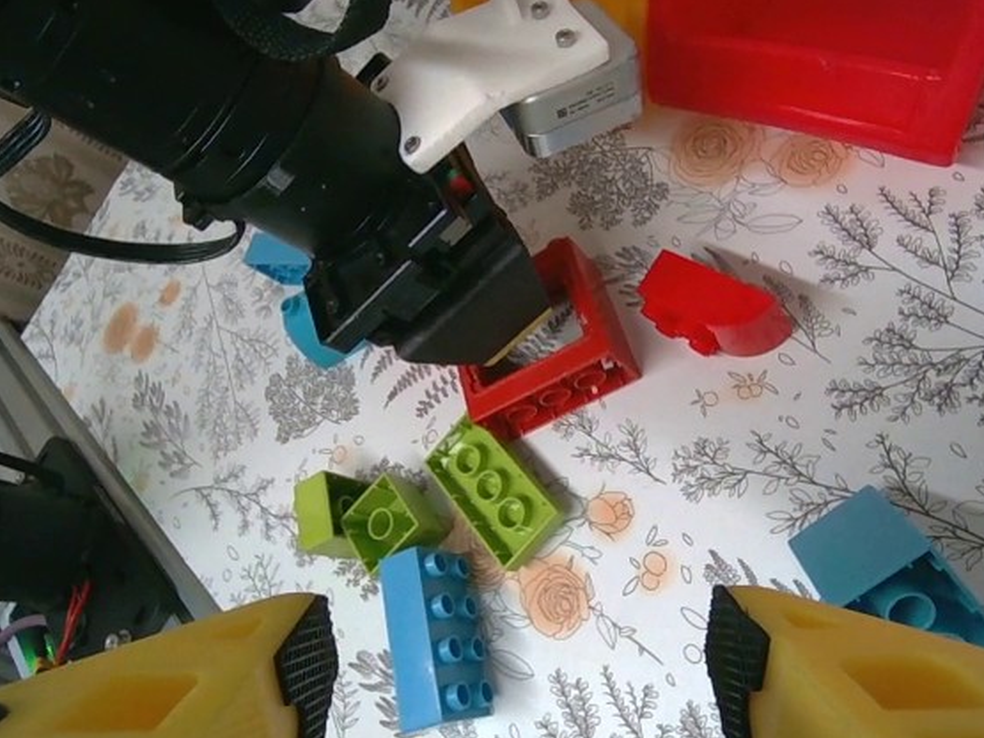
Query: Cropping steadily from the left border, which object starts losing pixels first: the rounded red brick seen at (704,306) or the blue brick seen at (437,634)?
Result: The blue brick
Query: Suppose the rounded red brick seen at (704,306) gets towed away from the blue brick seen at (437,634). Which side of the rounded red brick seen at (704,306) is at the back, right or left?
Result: Left
